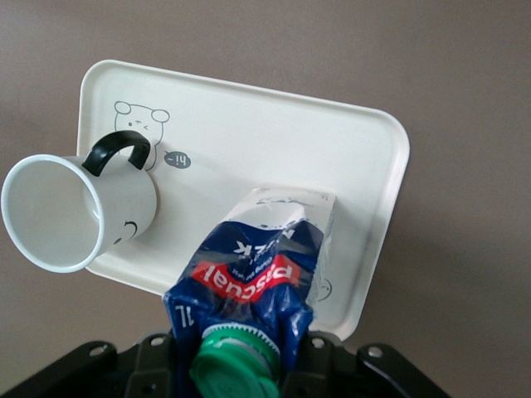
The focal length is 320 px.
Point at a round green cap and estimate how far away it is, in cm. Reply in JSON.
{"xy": [235, 365], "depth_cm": 10.2}
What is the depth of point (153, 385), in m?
0.089
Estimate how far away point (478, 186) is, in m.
0.263
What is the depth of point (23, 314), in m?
0.395
